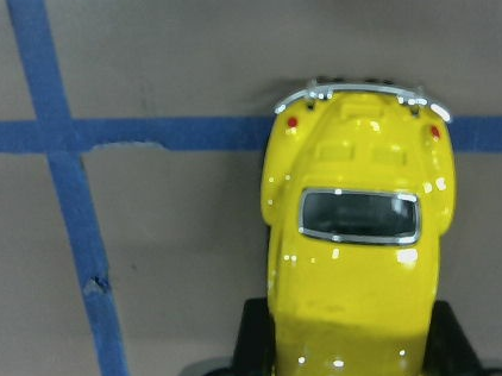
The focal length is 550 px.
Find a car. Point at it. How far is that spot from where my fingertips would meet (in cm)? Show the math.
Where the fingertips would meet: at (344, 332), depth ~ 16.0 cm
Car: at (358, 252), depth ~ 12.8 cm
Ahead = object depth - fingertip depth = 12.8 - 16.0 = -3.2 cm
Right of the fingertips ~ 0.1 cm
Down from the fingertips ~ -3.0 cm
Distance = sqrt(ahead**2 + right**2 + down**2) = sqrt((-3.2)**2 + 0.1**2 + (-3.0)**2) = 4.4 cm
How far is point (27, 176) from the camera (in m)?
0.163
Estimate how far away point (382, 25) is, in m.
0.136
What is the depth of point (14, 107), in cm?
15.4
